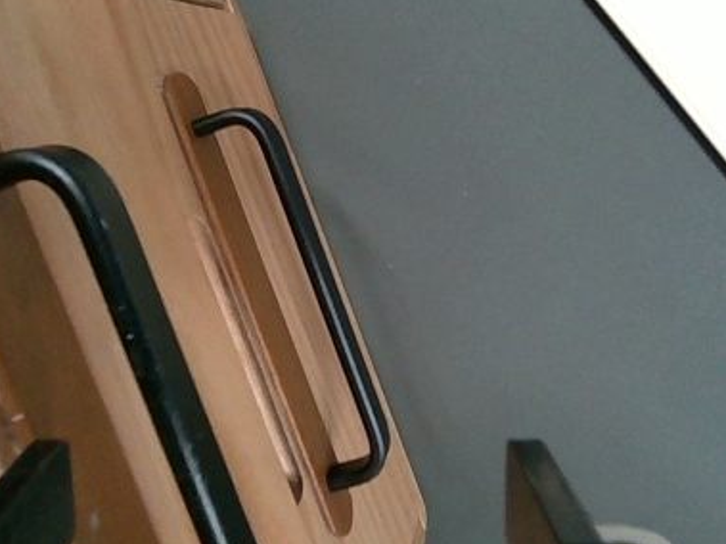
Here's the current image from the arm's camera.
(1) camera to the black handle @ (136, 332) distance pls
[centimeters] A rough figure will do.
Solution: 16 cm
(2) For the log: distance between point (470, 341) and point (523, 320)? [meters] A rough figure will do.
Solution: 0.03 m
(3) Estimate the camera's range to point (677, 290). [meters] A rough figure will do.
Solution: 0.41 m
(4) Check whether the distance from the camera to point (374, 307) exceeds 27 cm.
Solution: yes
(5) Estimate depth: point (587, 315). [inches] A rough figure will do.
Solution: 17 in
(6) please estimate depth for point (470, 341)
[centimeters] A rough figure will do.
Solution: 44 cm
